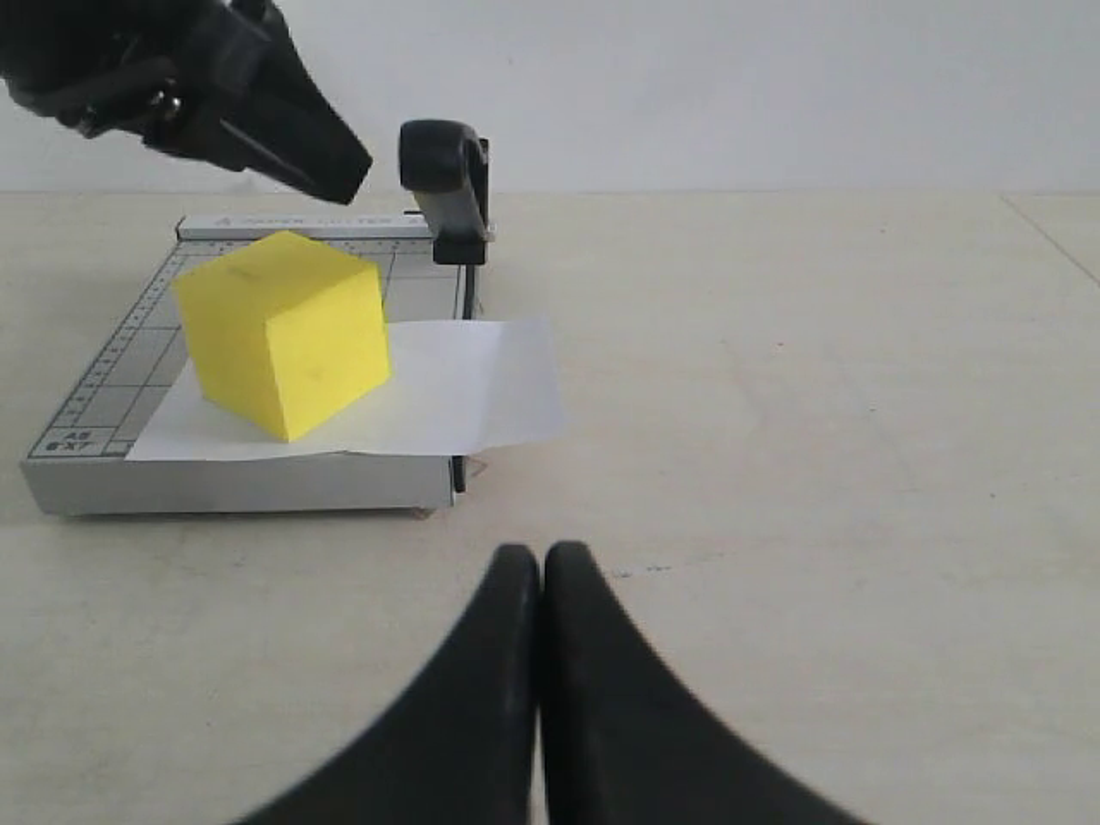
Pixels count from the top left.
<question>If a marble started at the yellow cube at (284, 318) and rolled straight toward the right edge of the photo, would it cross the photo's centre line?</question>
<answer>yes</answer>
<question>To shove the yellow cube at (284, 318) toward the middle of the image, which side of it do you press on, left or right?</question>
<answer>left</answer>
